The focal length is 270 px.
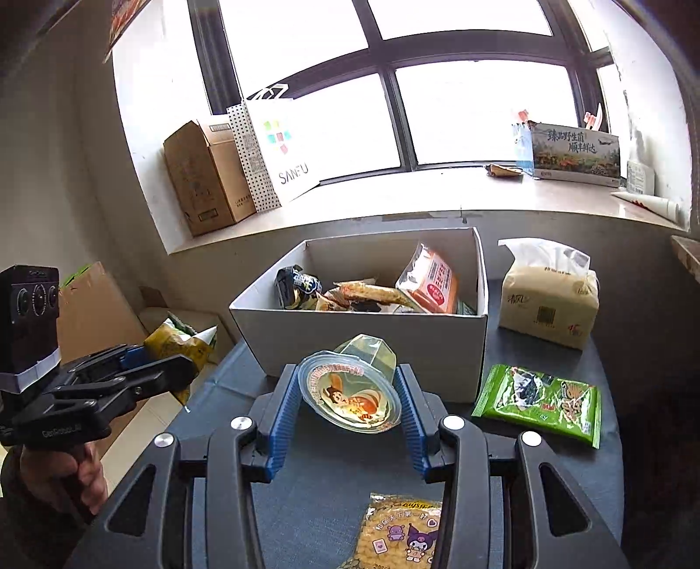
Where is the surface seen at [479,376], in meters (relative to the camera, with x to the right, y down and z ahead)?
(0.129, 0.071, 0.229)

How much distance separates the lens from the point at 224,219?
2.605 ft

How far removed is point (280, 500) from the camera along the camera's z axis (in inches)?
8.23

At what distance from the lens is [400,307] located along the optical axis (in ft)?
1.080

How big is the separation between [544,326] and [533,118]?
2.401 ft

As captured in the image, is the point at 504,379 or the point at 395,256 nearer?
the point at 504,379

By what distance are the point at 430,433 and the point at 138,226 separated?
113.4 centimetres

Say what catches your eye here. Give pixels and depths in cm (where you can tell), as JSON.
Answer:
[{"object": "shopping bag", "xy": [280, 148], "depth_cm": 81.0}, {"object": "white cardboard box", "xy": [430, 354], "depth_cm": 23.3}, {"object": "green snack packet", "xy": [540, 403], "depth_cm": 20.7}, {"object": "yellow cartoon packet", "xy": [400, 530], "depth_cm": 15.2}, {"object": "tissue pack", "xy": [549, 301], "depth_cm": 25.5}, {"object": "clear jelly cup", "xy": [350, 394]}]

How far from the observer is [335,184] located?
3.083ft

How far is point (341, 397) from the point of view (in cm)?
10.5

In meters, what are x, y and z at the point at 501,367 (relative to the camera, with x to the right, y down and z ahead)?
(0.179, 0.074, 0.266)

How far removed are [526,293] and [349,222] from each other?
1.085 feet

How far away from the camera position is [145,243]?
2.689 feet

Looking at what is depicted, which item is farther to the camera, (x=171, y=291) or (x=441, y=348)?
(x=171, y=291)

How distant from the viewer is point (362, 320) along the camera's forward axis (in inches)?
9.42

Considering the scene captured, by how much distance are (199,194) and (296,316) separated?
2.496 feet

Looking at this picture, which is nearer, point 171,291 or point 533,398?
point 533,398

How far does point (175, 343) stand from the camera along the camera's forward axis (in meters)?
0.146
